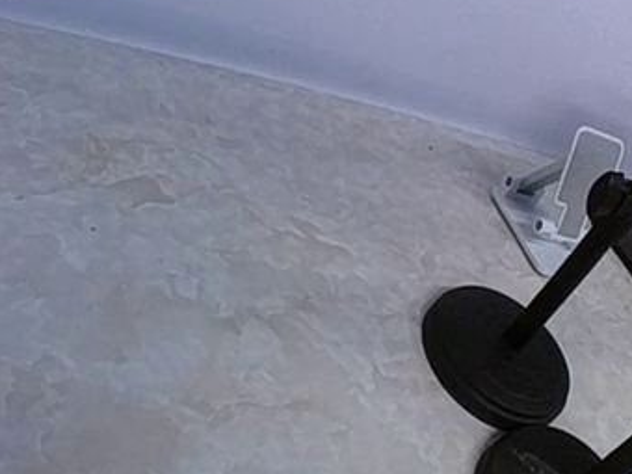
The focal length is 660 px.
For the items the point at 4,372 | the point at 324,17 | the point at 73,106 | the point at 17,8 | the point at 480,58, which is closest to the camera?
the point at 4,372

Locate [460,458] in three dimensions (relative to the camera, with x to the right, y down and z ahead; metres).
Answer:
(0.083, 0.123, 0.349)

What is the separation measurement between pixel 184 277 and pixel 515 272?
0.284 metres

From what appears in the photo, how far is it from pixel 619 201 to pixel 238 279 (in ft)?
0.713

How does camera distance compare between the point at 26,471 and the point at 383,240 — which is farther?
the point at 383,240

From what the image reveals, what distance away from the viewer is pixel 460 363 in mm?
387

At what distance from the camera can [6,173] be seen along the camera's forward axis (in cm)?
35.6

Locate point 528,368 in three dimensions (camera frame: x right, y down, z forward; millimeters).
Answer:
(139, 86, 408)

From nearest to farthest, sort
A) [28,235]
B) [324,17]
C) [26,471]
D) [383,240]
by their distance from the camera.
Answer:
1. [26,471]
2. [28,235]
3. [383,240]
4. [324,17]

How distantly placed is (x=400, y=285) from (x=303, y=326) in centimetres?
9.6

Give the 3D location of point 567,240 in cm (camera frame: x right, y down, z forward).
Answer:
(22.2, 0.6, 55.1)

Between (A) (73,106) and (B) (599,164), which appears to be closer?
(A) (73,106)

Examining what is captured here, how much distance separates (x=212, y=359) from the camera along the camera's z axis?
0.328 metres

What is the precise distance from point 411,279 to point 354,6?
11.19 inches

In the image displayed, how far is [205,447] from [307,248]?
0.171 metres

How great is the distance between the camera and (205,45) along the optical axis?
0.582 metres

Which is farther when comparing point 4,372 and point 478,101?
point 478,101

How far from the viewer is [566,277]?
14.57 inches

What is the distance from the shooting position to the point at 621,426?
0.432 metres

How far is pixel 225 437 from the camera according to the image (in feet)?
0.975

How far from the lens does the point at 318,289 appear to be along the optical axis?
1.321ft

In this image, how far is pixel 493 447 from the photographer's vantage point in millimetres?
356

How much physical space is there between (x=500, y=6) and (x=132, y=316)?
0.501 meters
